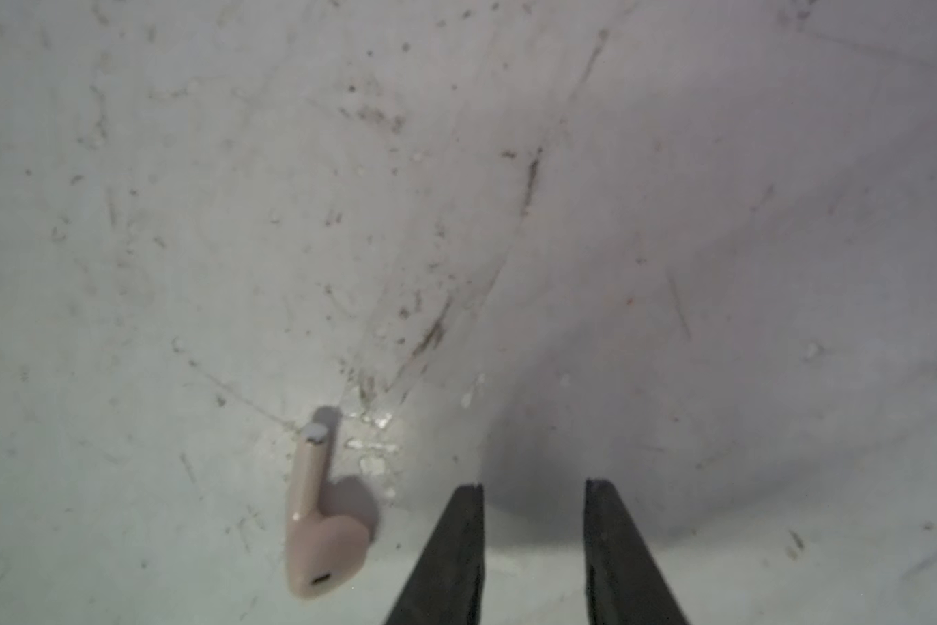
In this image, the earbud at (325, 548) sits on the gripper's left.
